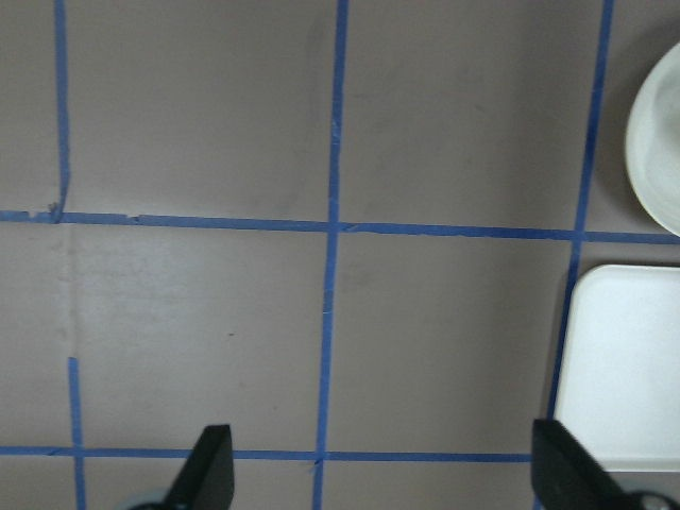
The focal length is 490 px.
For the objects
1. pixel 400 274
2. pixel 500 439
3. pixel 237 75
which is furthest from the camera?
pixel 500 439

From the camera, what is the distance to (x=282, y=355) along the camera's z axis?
0.491 meters

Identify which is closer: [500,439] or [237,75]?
[237,75]

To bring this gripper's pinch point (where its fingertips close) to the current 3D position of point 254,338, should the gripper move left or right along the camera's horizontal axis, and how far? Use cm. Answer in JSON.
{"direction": "left", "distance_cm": 9.8}

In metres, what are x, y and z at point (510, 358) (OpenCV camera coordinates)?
(0.171, 0.105, 0.502)

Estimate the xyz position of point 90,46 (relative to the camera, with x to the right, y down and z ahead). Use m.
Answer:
(-0.219, -0.182, 0.429)

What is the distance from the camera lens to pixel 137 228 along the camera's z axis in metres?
0.461

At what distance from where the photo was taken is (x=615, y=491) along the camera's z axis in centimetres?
11.1

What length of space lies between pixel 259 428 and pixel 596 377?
1.147ft

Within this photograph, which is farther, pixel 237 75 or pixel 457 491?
pixel 457 491

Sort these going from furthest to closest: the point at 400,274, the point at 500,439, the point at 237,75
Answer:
the point at 500,439 → the point at 400,274 → the point at 237,75

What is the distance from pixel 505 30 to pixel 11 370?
56.6cm

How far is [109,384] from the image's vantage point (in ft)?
1.602

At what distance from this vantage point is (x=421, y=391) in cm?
50.5

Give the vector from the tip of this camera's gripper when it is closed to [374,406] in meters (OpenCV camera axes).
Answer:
(0.021, 0.097, 0.346)

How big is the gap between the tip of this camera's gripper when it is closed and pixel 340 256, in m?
0.319

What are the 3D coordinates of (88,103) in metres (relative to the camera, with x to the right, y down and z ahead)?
(-0.225, -0.135, 0.438)

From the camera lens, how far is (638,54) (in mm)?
450

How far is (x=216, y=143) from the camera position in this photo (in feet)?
1.474

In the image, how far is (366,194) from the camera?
464 millimetres

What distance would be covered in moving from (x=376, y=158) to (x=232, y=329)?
0.707 feet

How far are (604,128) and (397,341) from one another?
0.281 metres

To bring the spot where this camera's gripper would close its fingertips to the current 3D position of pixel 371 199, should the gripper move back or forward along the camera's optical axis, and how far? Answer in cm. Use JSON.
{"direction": "forward", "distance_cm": 30.5}

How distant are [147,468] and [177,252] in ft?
0.753

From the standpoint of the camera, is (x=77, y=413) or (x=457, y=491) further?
(x=457, y=491)

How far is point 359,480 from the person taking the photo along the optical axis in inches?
20.53

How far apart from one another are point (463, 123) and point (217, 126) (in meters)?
0.225
